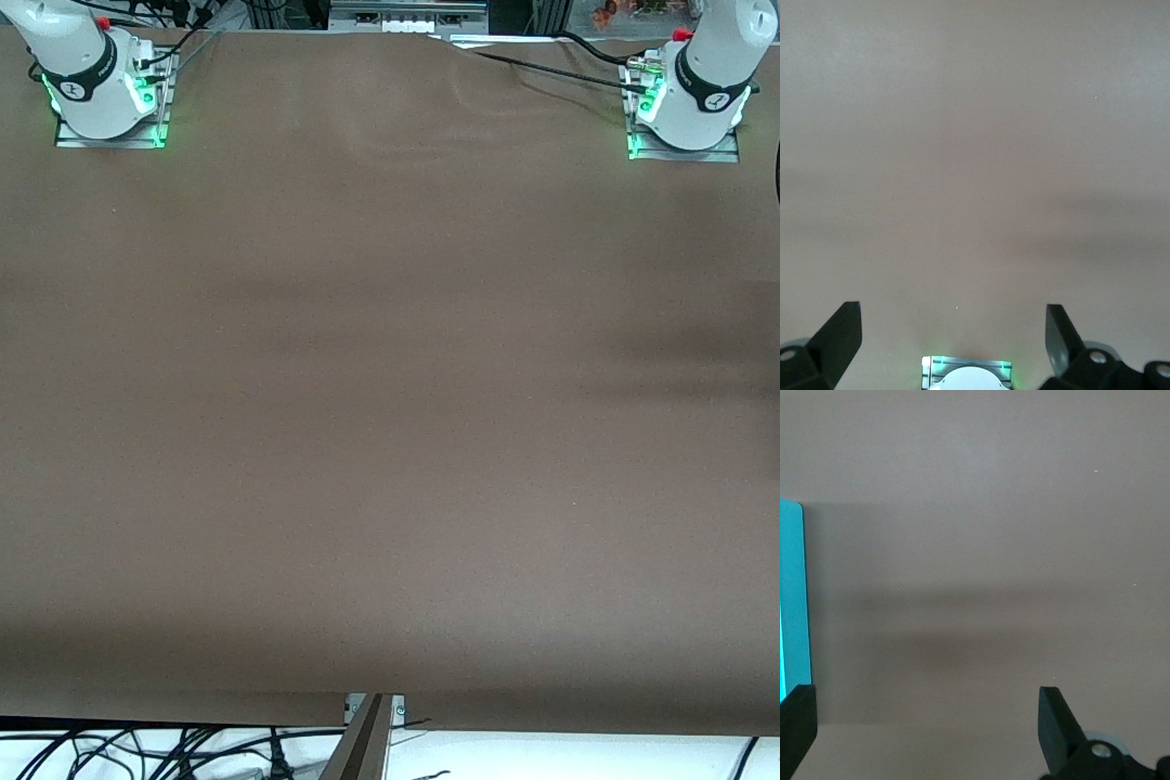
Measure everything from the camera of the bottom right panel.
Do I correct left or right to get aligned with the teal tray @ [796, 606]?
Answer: left
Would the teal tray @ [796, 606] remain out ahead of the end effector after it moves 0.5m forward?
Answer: No.
